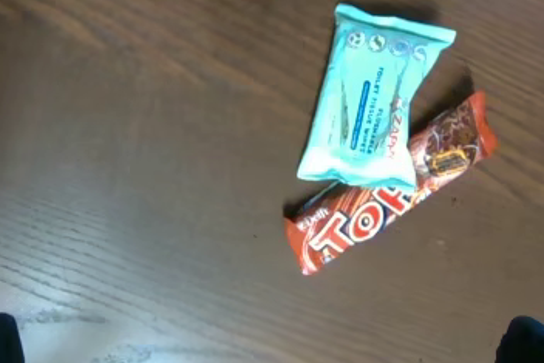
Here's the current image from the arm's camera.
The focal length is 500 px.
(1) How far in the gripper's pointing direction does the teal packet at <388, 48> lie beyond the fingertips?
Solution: 0.28 m
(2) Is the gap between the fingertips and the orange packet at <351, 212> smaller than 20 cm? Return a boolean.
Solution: false
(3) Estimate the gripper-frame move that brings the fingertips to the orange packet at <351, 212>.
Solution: 0.07 m to the right, 0.12 m down and 0.24 m forward
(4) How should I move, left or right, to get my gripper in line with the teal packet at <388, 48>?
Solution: right
